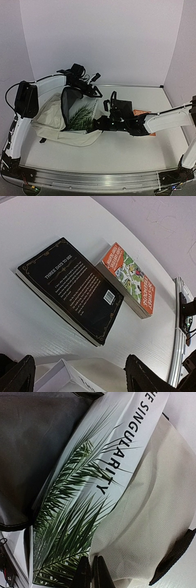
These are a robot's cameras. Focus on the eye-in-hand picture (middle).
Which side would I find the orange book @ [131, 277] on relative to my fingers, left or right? Right
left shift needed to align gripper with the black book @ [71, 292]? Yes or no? Yes
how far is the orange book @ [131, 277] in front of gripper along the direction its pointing 27.4 cm
